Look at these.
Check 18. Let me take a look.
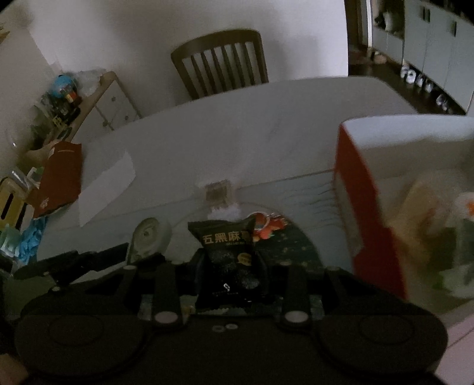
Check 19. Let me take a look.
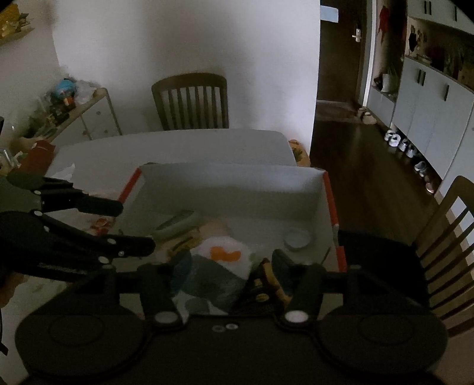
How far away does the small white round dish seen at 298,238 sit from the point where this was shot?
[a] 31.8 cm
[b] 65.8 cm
[a]

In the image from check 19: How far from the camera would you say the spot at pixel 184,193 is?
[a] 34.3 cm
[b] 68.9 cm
[a]

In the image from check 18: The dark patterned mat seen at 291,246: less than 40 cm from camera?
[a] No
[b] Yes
[b]

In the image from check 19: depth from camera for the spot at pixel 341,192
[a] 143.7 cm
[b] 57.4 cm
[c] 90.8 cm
[a]

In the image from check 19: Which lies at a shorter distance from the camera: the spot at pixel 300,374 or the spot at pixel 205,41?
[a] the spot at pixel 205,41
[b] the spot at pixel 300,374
[b]

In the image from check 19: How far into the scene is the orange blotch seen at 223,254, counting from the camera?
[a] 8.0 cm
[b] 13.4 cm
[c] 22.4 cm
[c]

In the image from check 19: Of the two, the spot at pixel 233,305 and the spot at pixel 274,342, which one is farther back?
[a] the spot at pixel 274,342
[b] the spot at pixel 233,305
[b]

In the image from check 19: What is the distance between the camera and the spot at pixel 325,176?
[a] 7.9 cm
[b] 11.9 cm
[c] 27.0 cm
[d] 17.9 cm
[c]

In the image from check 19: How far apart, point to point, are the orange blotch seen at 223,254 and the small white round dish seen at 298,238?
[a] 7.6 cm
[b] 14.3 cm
[b]

